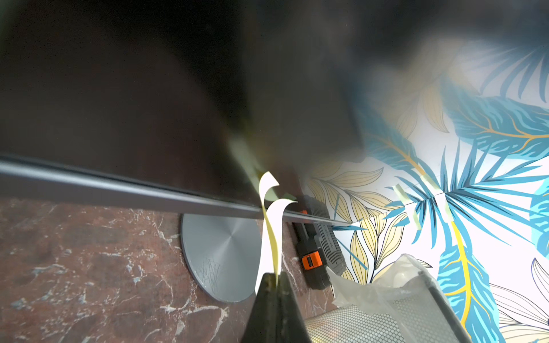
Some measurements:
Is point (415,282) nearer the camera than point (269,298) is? no
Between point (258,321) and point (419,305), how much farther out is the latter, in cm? 12.8 centimetres, approximately.
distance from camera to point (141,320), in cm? The depth is 20.0 centimetres.
